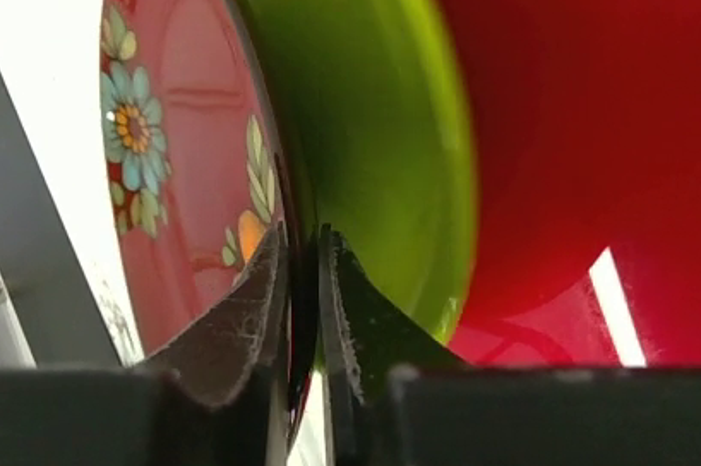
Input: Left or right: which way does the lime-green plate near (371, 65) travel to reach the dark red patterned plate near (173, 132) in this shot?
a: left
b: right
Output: a: left
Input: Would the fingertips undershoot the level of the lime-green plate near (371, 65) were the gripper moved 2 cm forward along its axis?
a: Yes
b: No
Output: a: Yes
